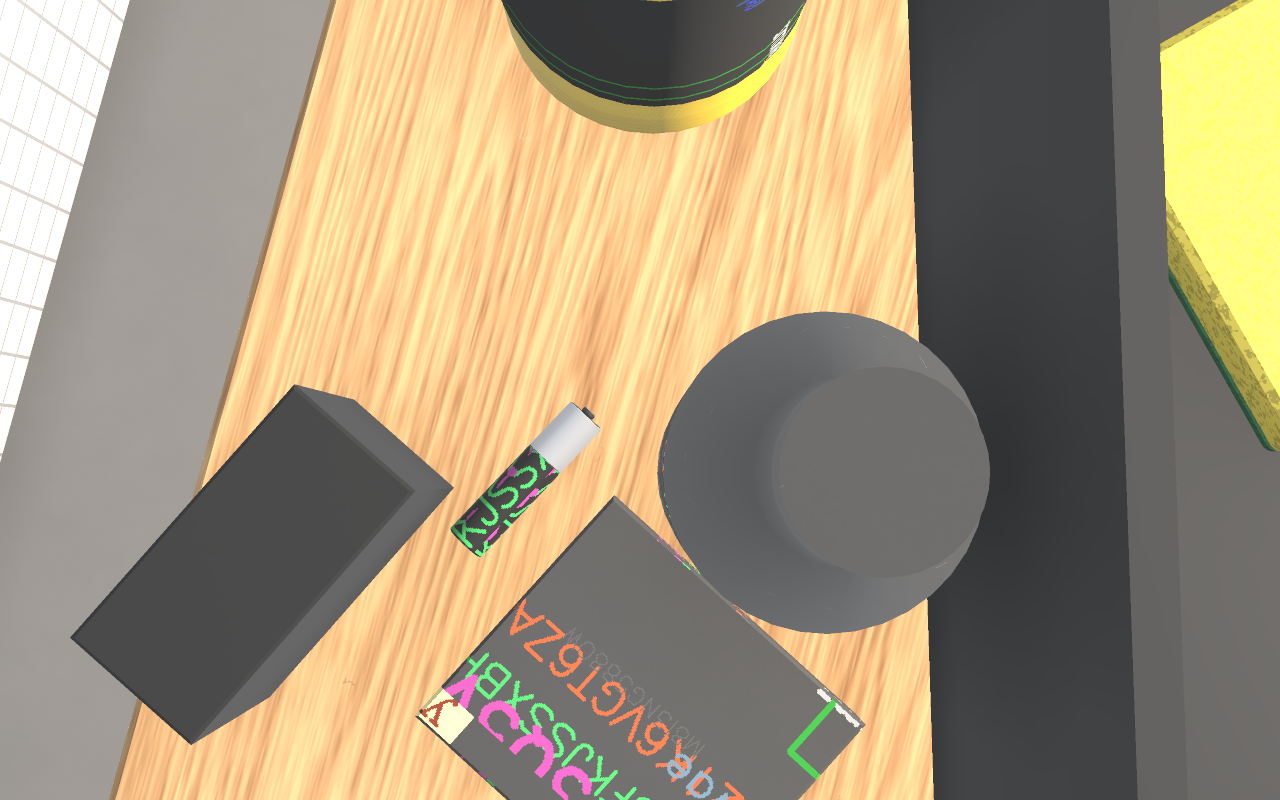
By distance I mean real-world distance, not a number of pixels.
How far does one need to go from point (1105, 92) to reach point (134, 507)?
1.12m

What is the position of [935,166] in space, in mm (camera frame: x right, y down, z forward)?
(69, -55, 495)

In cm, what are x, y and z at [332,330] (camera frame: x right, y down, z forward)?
(-7.7, -1.8, 53.2)

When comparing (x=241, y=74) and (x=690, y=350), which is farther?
(x=241, y=74)

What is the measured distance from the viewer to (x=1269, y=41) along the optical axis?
503 millimetres

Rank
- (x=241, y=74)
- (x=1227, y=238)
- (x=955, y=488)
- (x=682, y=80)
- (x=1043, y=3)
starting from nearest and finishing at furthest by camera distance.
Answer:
(x=955, y=488) < (x=1043, y=3) < (x=682, y=80) < (x=1227, y=238) < (x=241, y=74)

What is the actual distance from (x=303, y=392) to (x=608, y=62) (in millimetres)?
95

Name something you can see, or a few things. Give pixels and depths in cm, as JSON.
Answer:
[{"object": "bottle", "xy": [824, 472], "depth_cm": 30.0}]

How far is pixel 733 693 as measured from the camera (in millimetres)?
503

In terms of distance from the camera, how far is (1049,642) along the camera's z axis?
0.37m

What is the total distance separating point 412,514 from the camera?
1.569 ft

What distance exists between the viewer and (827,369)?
359 millimetres

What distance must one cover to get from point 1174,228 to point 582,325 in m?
0.15

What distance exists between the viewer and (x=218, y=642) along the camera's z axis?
435 mm

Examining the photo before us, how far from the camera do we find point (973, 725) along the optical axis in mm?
461

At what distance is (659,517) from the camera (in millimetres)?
530

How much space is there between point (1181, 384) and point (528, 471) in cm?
16.5

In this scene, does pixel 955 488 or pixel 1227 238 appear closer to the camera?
pixel 955 488
